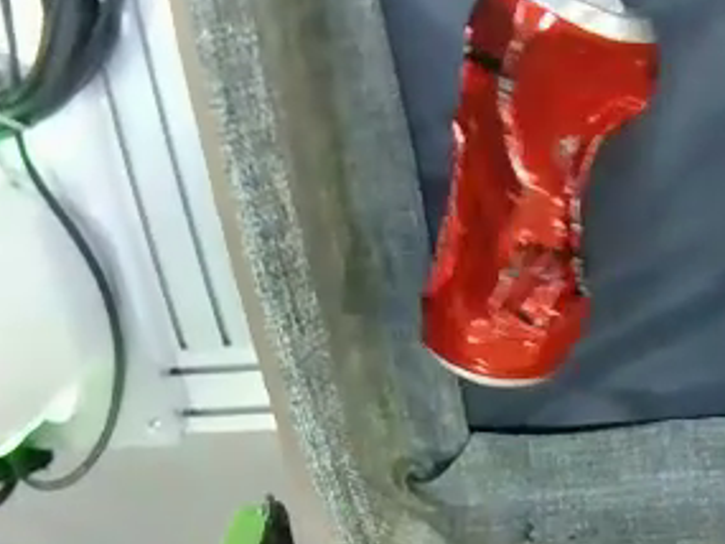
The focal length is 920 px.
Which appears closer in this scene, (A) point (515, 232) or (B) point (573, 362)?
(A) point (515, 232)

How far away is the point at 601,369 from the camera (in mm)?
332

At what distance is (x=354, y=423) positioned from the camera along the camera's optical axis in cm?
31.1

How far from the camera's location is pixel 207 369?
571 millimetres

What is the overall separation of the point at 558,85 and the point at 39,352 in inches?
14.37

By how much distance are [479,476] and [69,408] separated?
327mm

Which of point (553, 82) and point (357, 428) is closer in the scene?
point (553, 82)

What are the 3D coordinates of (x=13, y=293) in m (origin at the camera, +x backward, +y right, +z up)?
(-0.490, -0.195, -0.012)

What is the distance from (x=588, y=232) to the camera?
0.31 m

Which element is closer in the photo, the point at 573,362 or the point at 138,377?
the point at 573,362

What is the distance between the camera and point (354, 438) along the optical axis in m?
0.31

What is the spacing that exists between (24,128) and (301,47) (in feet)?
0.91

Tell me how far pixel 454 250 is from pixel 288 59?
0.08m

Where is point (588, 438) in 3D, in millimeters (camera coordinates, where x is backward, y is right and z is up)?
(-346, 87, -65)

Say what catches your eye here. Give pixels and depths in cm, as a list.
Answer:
- Can basket [596,537]: 33.3 cm

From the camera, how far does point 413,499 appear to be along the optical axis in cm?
35.5

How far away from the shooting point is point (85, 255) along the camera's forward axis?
0.53 meters

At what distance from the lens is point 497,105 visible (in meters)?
0.26
